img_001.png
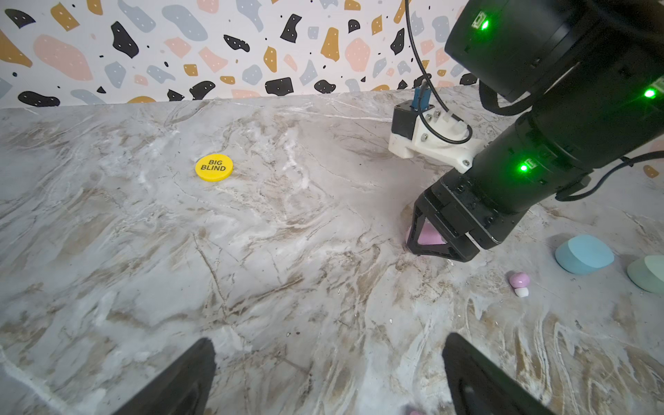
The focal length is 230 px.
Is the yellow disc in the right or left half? left
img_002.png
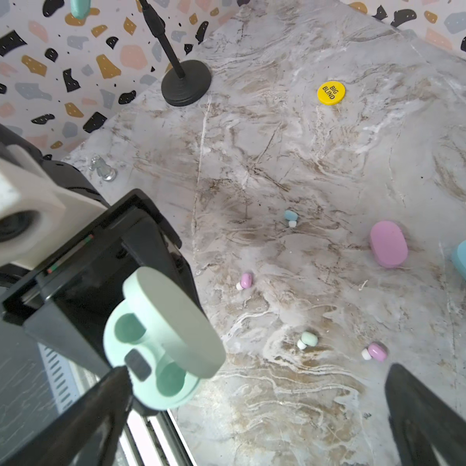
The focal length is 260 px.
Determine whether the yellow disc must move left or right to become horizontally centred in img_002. left
